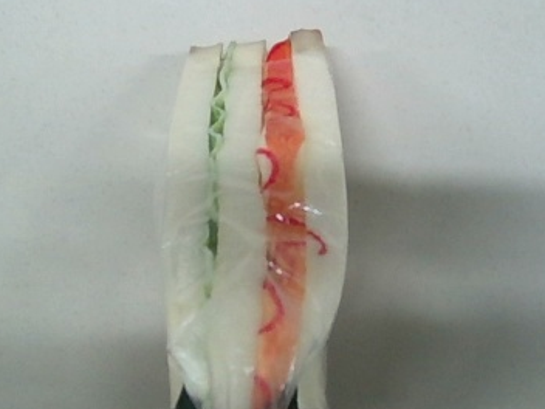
Of the pair the sandwich located at (251, 278) and point (73, 236), the one farther out is point (73, 236).
As far as I can tell, point (421, 287) is 247 millimeters from the camera.
Measured from the camera, point (344, 340) sits behind point (262, 367) by 102 millimeters.
Of point (200, 256) and point (386, 81), the more distant from the viewpoint is point (386, 81).
The range from the camera to point (23, 231) is 243 millimeters.
